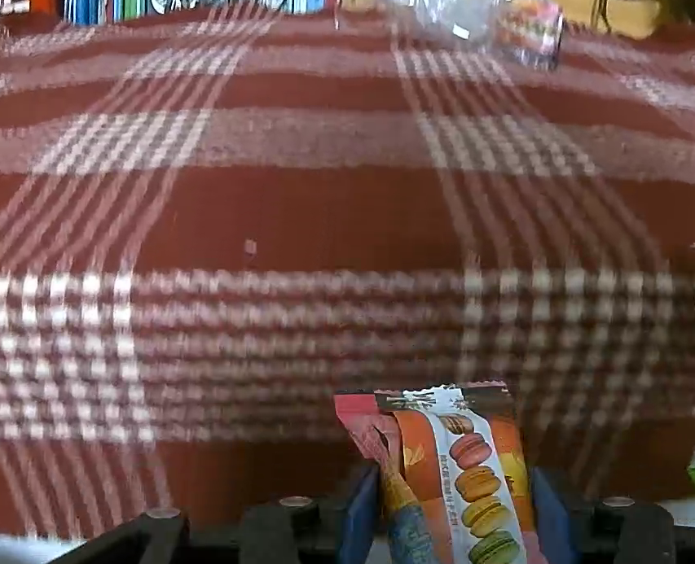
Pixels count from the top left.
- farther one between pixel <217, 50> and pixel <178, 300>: pixel <217, 50>
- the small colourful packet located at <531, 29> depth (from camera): 0.454 meters
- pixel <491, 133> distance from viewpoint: 0.330 meters
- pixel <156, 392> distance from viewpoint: 0.225 meters
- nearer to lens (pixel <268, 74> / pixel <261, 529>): pixel <261, 529>
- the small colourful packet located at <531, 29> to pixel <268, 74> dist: 0.216 meters
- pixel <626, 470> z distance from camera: 0.265 meters
